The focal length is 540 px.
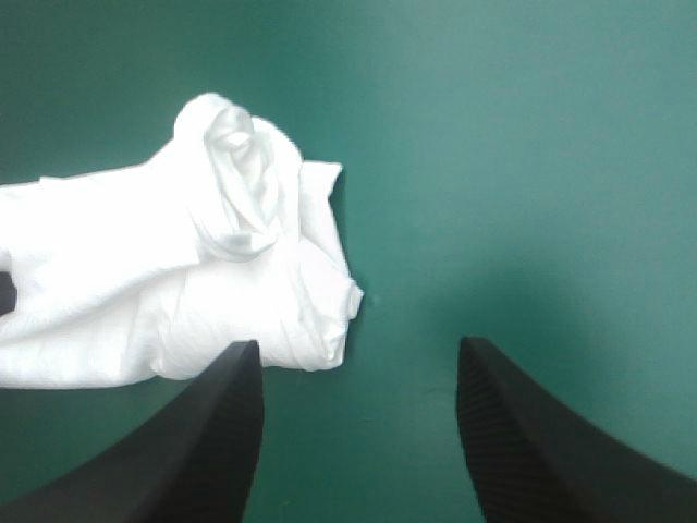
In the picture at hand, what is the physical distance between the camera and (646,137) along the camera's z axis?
0.225 meters

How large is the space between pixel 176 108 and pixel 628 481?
0.913 ft

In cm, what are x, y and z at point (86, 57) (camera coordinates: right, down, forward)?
(-15.1, -10.4, 31.5)

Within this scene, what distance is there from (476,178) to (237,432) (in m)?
0.174

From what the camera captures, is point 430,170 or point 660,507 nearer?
point 660,507

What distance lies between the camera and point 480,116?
245 millimetres

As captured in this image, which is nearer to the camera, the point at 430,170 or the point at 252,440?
the point at 252,440

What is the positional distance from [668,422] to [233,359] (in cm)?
18.7

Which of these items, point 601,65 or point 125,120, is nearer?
point 601,65

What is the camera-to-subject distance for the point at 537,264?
0.231m

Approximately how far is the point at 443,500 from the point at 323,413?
0.209 feet

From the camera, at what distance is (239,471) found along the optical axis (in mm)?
102

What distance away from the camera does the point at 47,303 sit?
0.990ft

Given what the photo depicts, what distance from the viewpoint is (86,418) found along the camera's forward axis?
0.291m

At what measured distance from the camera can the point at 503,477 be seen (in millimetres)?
91

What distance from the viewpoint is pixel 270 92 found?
27.8cm

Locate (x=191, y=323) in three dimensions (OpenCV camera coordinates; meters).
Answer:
(-0.077, 0.043, 0.268)

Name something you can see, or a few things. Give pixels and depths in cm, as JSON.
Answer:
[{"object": "bench", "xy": [523, 165], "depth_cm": 23.8}]
